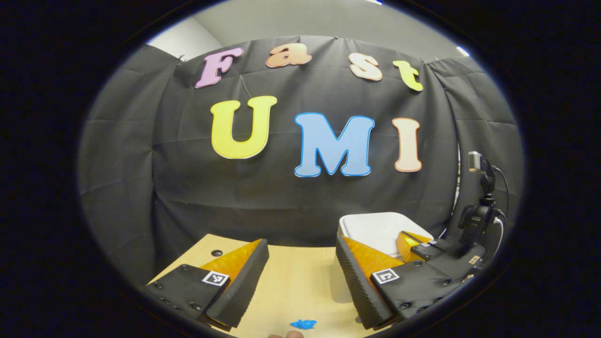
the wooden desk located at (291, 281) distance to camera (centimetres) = 40.6
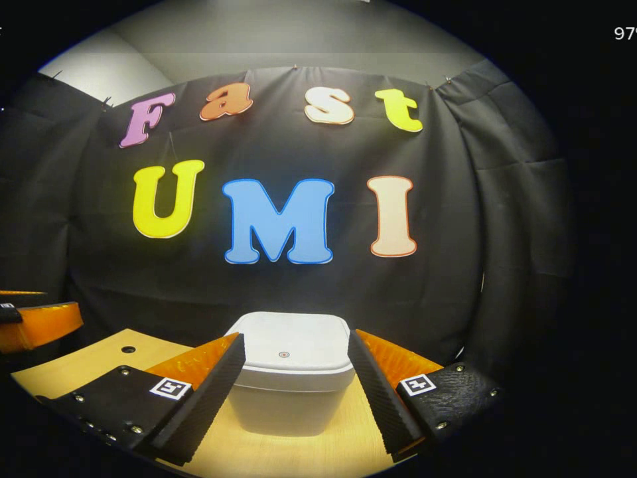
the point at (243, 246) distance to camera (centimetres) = 62.0
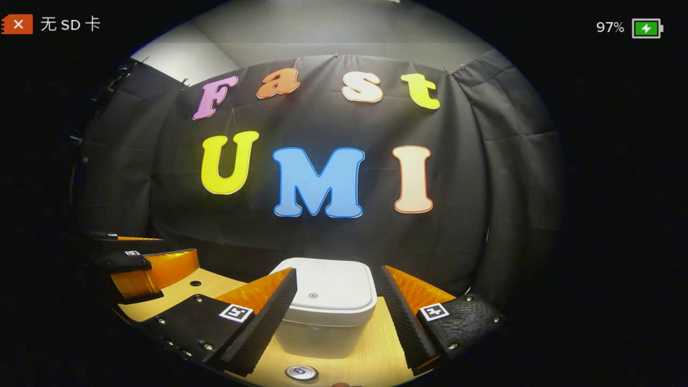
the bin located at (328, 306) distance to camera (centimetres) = 21.3
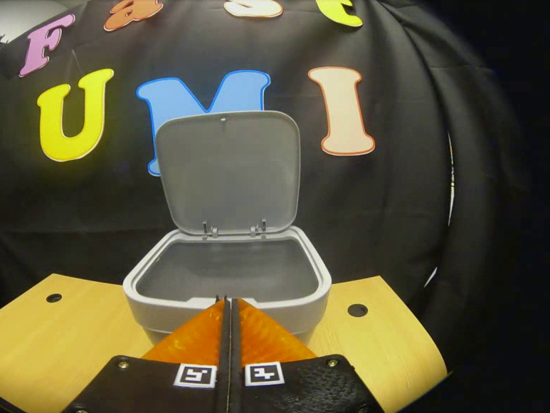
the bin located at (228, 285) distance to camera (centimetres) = 36.4
